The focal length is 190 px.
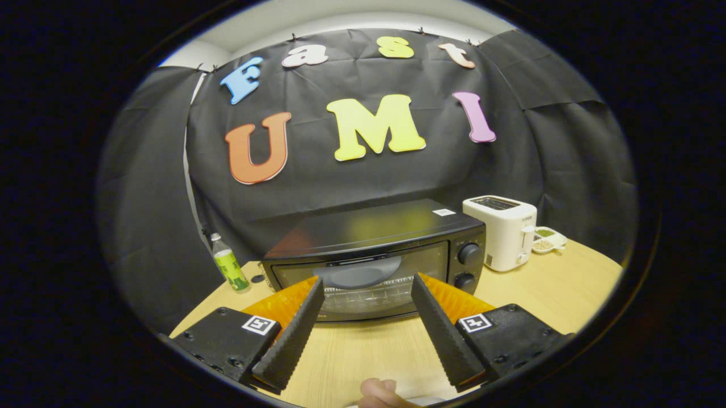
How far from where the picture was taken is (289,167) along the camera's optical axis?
0.63m

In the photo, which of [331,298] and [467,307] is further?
[331,298]

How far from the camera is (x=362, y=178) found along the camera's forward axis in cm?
64.1

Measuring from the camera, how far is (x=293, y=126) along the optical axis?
0.62 metres

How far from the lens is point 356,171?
641 mm

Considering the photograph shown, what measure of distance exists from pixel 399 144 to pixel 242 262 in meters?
0.86

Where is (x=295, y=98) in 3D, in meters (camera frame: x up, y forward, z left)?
(0.555, 0.610, 0.305)

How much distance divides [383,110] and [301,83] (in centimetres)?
41.3

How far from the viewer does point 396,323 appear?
27.4cm

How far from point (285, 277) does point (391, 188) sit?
500 millimetres

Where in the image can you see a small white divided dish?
(548, 240)

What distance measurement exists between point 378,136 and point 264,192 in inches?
19.38

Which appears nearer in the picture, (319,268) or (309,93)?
(319,268)

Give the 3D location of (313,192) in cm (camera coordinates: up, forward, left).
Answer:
(7.6, 63.5, 18.7)

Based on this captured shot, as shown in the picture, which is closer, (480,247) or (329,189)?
(480,247)

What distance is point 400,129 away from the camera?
0.65m

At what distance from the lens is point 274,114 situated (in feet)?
2.00

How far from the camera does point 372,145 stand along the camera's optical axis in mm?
646

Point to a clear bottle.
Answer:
[228, 263]

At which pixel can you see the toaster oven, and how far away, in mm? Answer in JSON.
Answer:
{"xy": [377, 258], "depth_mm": 216}

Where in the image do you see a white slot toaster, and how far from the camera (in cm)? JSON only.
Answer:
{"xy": [502, 231], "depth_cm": 30.4}
